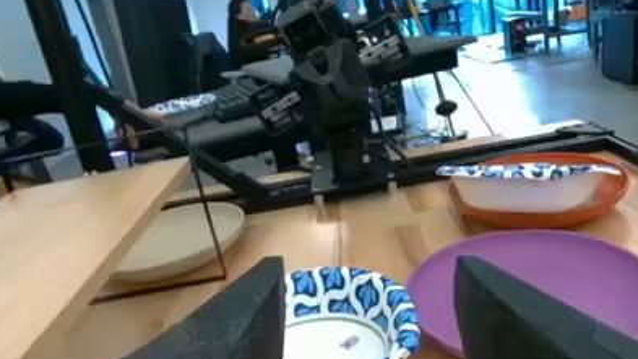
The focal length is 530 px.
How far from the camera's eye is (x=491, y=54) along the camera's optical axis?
539.3 cm

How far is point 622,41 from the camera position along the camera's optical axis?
4312 mm

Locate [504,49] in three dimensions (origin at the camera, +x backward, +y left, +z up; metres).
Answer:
(-5.261, -1.863, 1.305)

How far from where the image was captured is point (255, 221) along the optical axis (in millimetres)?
749

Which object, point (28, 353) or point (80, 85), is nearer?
point (28, 353)

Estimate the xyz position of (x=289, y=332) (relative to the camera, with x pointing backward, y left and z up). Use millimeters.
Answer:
(-462, 26, -135)

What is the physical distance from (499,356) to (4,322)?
0.858 feet

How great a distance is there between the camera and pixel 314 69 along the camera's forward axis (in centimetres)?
57.1

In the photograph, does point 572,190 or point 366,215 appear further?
point 366,215

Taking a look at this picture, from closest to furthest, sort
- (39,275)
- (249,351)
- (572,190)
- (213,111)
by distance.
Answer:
(249,351) < (39,275) < (572,190) < (213,111)

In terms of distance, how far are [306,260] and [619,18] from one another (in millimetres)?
4710

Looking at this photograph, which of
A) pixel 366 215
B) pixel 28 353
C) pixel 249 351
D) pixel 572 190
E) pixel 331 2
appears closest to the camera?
pixel 249 351

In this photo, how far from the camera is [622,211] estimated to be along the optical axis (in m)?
0.558

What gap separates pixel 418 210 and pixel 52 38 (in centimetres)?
53.7

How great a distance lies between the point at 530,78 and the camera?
502.8cm

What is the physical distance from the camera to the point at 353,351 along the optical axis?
419mm

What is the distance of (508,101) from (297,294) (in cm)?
429.3

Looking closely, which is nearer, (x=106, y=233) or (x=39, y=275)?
(x=39, y=275)

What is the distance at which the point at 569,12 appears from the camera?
497.7 cm

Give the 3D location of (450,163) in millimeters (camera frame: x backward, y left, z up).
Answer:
(-782, -196, 24)

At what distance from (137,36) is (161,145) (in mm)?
4144

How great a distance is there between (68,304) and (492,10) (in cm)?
524.1

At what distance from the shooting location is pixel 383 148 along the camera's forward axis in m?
0.802
